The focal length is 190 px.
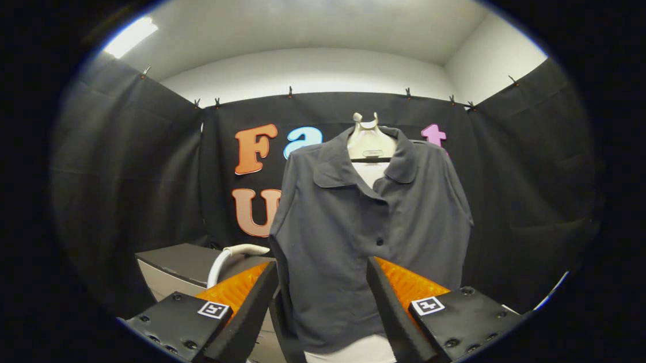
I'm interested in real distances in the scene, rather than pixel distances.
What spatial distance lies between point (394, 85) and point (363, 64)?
44.1 centimetres

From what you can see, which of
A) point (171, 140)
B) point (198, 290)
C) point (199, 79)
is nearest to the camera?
point (198, 290)

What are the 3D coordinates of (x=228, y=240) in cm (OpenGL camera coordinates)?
(-64.2, -46.0, -111.6)

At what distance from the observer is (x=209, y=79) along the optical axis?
152.9 centimetres

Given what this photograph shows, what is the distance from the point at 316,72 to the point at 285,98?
702mm

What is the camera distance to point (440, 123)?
1.115 metres

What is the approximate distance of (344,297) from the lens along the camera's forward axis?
1.152ft

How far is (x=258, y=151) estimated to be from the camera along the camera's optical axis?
1176 mm

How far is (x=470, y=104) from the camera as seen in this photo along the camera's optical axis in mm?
1107

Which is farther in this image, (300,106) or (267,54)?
(267,54)

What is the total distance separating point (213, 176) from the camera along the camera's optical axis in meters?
1.158

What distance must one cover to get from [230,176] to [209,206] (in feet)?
0.948

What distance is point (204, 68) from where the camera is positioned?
1569mm

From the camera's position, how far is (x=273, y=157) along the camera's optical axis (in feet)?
3.811

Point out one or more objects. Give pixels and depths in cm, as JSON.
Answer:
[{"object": "grey cabinet", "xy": [179, 262], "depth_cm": 45.1}, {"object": "pale mannequin torso", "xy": [369, 141], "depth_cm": 46.2}, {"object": "garment steamer", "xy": [240, 249], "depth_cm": 56.8}, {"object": "dark grey collared shirt", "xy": [352, 241], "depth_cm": 38.3}]

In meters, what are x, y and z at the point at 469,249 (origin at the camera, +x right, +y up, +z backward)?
(0.954, -0.497, -0.872)

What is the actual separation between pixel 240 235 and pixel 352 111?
1.202 m
